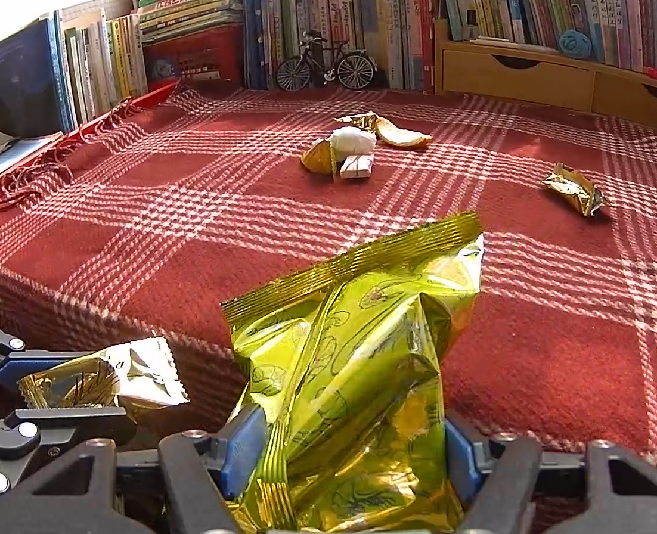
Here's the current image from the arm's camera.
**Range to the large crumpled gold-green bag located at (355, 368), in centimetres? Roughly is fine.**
The large crumpled gold-green bag located at (355, 368) sits about 12 cm away.

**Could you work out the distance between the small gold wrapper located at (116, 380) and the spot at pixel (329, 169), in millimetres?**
I get 293 mm.

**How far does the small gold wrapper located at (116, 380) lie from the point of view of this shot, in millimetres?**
It's 178 mm away.

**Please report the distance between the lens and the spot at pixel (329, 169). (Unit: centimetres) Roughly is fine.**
42 cm.

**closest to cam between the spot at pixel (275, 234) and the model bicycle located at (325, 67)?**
It looks like the spot at pixel (275, 234) is nearer.

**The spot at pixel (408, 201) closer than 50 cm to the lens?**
yes

